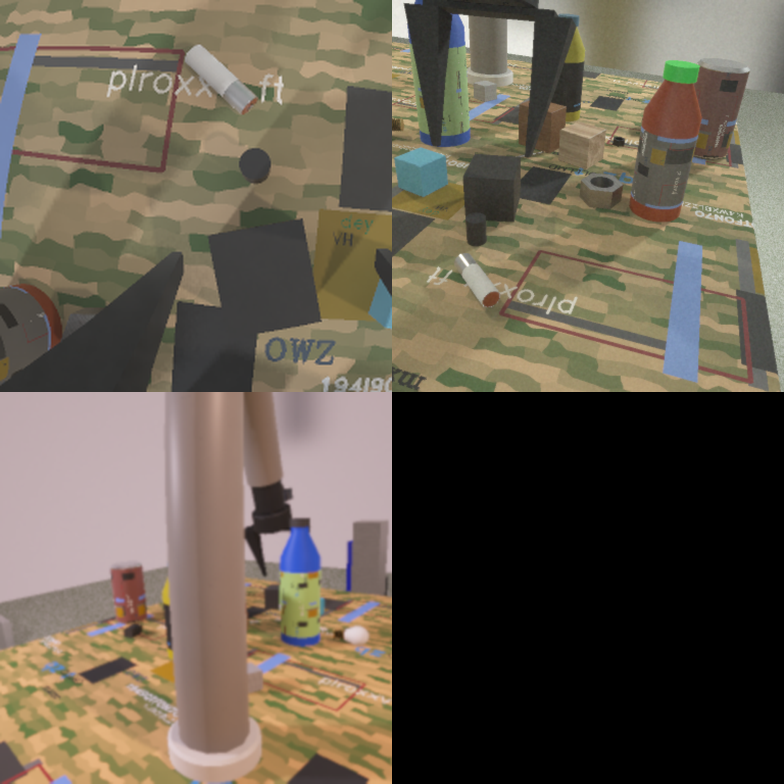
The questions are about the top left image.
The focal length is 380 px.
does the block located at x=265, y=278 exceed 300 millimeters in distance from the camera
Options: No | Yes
No

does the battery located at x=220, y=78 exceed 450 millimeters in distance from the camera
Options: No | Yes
No

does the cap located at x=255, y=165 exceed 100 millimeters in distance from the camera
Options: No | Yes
Yes

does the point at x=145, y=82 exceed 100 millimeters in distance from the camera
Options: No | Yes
Yes

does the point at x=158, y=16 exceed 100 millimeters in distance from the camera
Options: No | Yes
Yes

